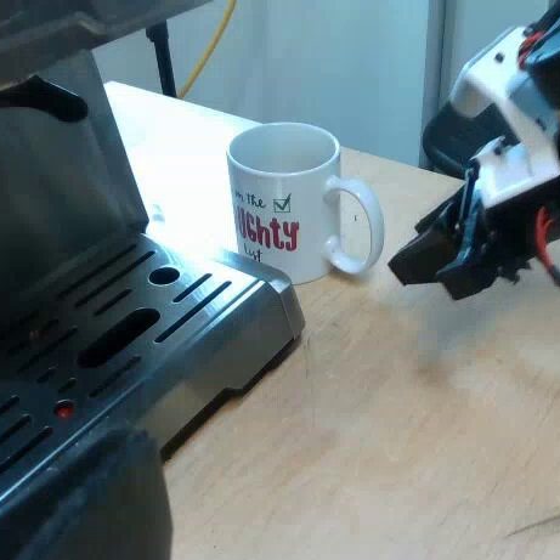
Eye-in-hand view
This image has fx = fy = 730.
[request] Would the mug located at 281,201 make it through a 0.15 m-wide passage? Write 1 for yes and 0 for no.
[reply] 1
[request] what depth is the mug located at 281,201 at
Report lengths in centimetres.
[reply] 50.4
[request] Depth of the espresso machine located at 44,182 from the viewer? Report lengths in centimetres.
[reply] 43.2
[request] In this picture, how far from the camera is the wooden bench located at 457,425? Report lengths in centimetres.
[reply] 44.3
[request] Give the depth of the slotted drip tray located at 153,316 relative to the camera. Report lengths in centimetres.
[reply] 43.9
